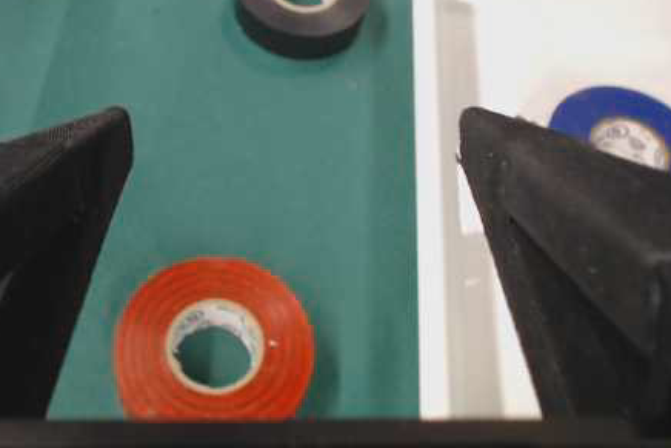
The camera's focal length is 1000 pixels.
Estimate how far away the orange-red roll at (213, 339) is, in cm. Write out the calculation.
Real size ≈ 7.2 cm
Opposite edges: (114, 339), (314, 339)
Apparent size = 314 − 114 = 200 px
Depth = focal length × real size / apparent size = 1000 × 7.2 / 200 = 36.0 cm
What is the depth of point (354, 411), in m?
0.37
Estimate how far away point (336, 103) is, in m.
0.46
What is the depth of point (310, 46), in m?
0.47
